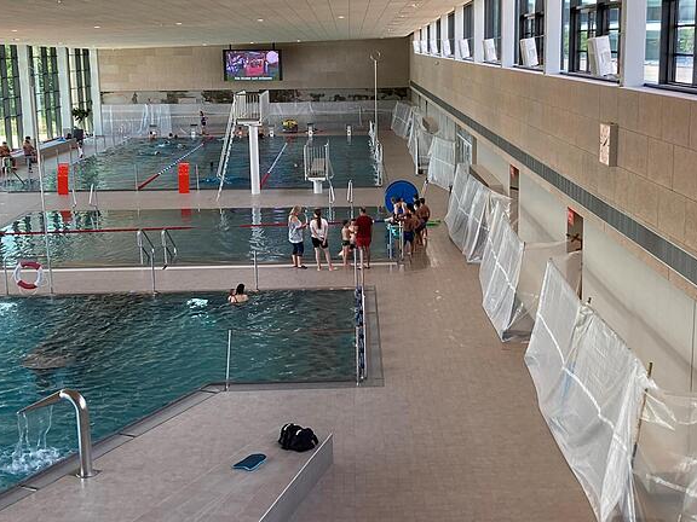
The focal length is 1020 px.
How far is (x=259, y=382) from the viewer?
13449mm

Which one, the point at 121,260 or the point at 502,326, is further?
the point at 121,260

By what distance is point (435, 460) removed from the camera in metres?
10.6

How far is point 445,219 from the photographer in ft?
81.6

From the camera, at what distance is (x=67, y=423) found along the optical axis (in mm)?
12114

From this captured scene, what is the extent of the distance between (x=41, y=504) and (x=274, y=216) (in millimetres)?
16998

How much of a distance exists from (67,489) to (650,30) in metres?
7.59

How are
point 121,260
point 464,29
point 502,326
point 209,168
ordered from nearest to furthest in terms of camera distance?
point 502,326 < point 121,260 < point 464,29 < point 209,168

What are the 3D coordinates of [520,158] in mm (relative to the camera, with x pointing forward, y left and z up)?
(16764, -2849, 1690)

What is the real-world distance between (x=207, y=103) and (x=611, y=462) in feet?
178

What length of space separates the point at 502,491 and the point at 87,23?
66.5ft

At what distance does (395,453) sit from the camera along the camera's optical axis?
35.6 feet

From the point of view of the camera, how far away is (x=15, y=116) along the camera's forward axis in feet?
147

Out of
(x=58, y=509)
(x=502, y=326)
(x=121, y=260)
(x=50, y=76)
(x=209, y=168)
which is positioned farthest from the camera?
(x=50, y=76)

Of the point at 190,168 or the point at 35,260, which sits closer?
the point at 35,260

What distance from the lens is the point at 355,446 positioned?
11102mm

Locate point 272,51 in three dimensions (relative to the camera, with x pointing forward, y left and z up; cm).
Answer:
(6010, 442, 1231)

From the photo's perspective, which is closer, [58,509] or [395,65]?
[58,509]

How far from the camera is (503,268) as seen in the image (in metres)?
15.8

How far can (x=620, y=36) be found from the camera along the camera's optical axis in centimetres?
1060

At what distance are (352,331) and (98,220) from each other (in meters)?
13.9

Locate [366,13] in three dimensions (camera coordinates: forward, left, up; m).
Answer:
(28.08, -0.48, 6.81)

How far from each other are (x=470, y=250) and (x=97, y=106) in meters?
42.5
